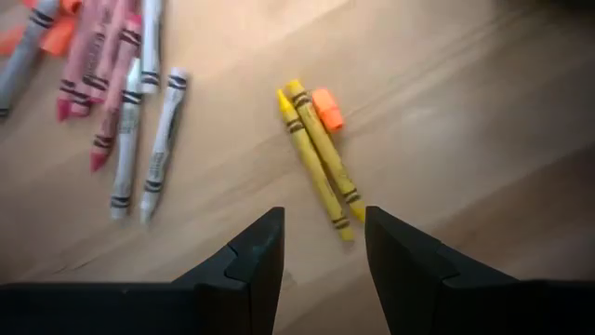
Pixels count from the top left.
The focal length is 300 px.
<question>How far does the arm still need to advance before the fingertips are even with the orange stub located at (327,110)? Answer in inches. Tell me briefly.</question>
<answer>That'd be 2.9 inches.</answer>
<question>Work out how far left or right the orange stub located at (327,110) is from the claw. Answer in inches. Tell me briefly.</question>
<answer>0.2 inches to the right, approximately.</answer>
